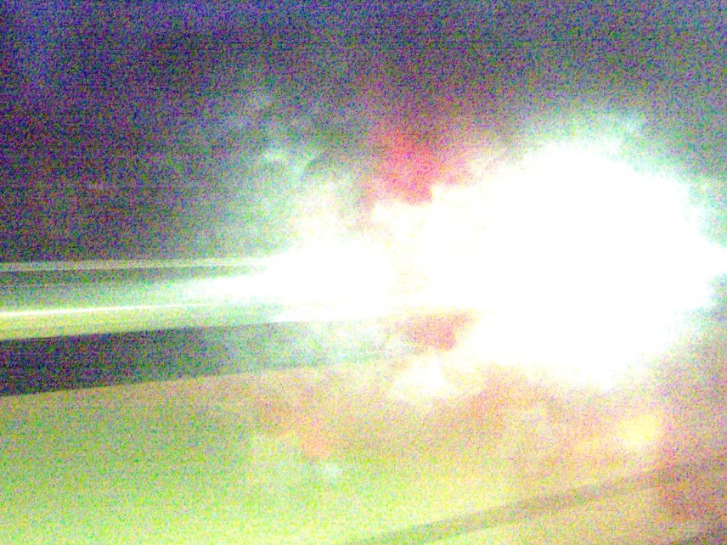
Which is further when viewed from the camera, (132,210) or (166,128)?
(166,128)

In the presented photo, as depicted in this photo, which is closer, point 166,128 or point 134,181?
point 134,181

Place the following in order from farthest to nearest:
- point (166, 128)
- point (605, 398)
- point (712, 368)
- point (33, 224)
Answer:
point (166, 128) → point (33, 224) → point (712, 368) → point (605, 398)

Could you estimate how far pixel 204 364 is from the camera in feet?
17.1

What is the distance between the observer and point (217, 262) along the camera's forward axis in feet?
107

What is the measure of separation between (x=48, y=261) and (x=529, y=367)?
88.3 ft

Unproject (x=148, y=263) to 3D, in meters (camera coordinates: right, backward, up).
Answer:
(-8.56, -32.37, 0.34)

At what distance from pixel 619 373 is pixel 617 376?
0.02 m

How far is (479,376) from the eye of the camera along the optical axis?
3.58 metres

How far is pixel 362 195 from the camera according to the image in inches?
1771

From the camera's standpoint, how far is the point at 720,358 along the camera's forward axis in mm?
4601

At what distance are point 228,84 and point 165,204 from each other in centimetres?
924

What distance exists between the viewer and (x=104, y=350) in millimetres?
4807

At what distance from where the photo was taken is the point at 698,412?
444cm

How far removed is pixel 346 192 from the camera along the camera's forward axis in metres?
44.9

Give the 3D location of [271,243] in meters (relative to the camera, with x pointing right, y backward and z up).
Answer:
(-4.30, -37.95, 1.31)

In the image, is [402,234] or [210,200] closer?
[210,200]

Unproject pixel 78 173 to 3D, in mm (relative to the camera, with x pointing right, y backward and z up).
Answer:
(-12780, -36069, 4225)

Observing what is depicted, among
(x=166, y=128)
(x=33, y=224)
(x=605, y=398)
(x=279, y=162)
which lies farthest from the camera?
(x=279, y=162)

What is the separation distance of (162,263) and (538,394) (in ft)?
92.8

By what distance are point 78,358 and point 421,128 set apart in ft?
161

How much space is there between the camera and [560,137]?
2383 inches

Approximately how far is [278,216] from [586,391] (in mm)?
36472
